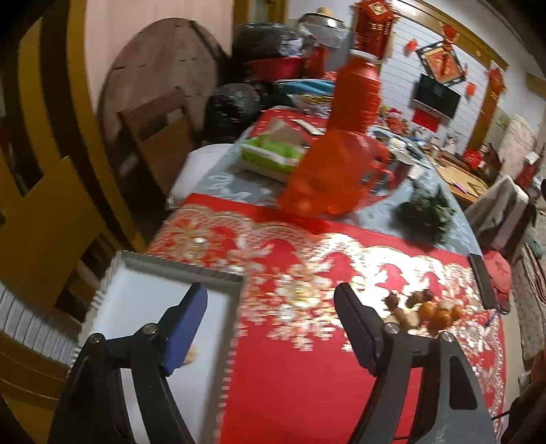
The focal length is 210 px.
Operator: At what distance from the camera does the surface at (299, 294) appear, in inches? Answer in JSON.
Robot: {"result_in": 11.9}
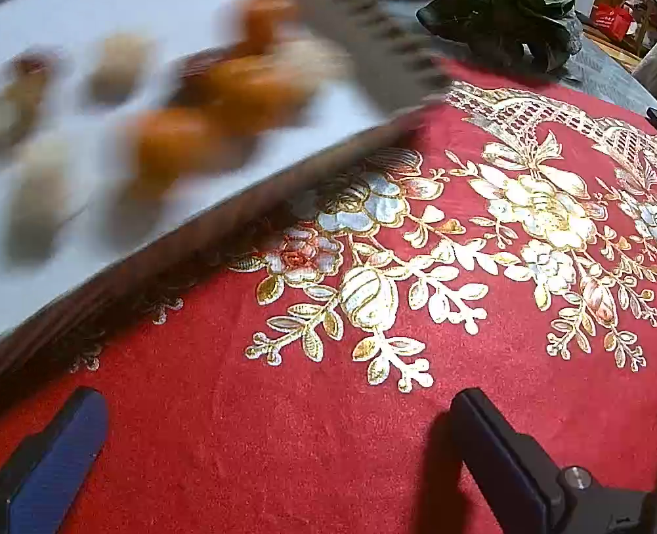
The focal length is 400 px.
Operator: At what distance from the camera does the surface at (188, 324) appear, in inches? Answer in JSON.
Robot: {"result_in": 4.9}
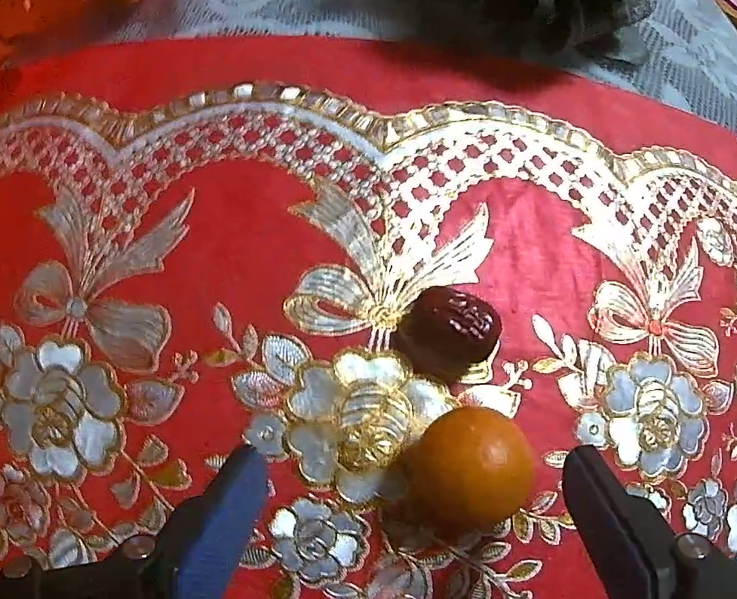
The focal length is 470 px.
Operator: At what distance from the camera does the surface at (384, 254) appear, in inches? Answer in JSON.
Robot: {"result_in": 6.1}
